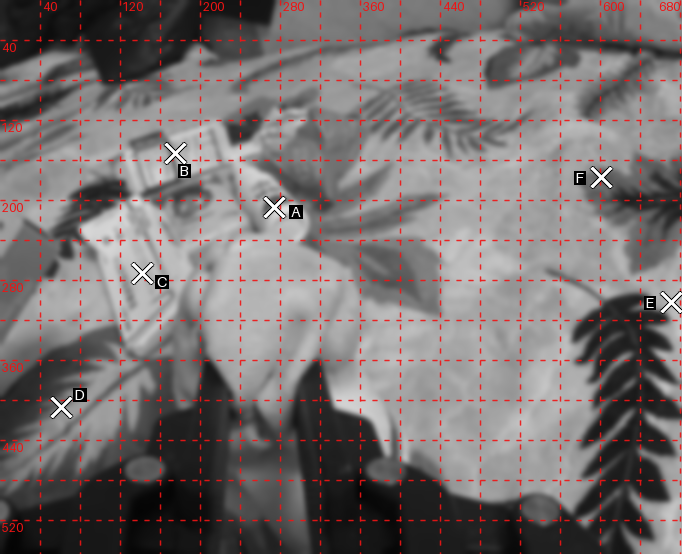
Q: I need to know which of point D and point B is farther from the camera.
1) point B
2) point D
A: 1) point B
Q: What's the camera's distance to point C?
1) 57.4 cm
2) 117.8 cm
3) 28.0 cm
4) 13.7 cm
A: 3) 28.0 cm
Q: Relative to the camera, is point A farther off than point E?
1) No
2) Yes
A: 2) Yes
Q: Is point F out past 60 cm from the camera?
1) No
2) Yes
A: 1) No
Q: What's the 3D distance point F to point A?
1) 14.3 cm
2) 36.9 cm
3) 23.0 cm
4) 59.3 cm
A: 3) 23.0 cm
